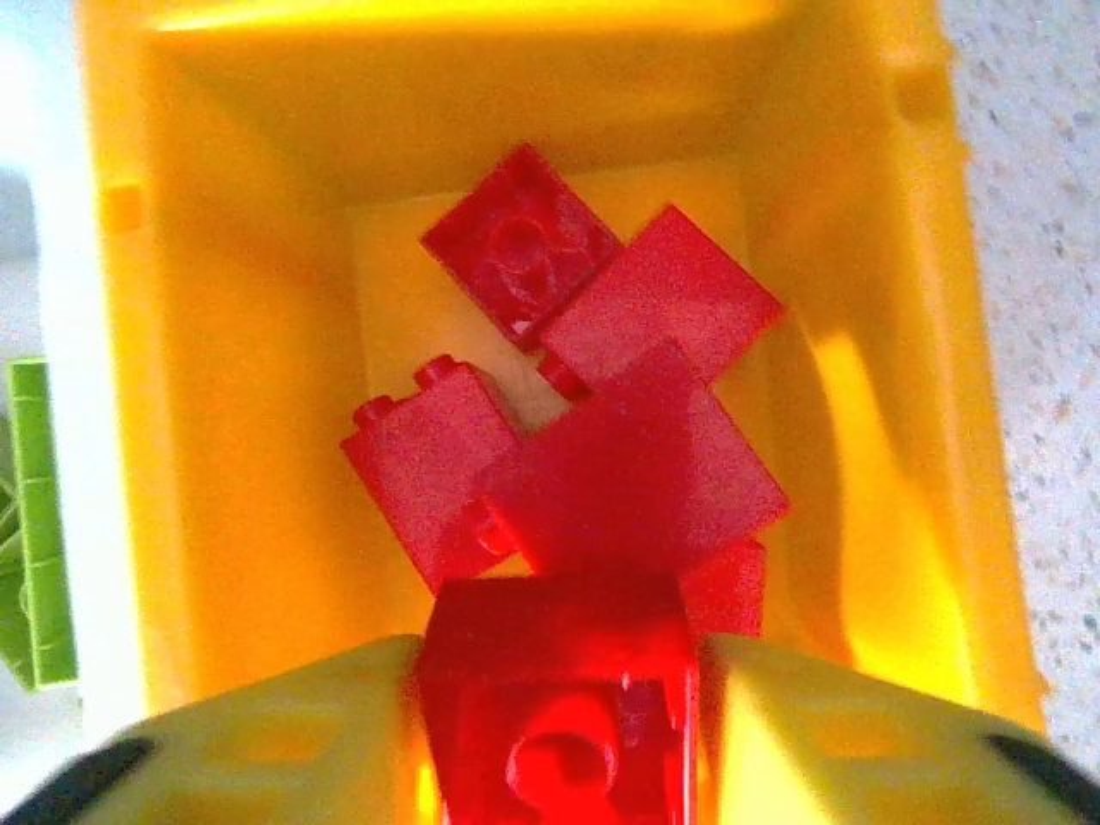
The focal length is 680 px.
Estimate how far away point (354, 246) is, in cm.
16.4
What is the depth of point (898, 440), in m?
0.099
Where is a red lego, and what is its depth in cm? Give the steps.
Location: (521, 241)
Opposite edges: (473, 296), (576, 198)
Apparent size = √((576 − 473)² + (296 − 198)²) = 142 px
Real size ≈ 3.0 cm
Distance = focal length × real size / apparent size = 680 × 3.0 / 142 = 14.4 cm
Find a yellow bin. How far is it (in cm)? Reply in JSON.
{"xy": [284, 145], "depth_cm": 12.5}
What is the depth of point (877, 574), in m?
0.110
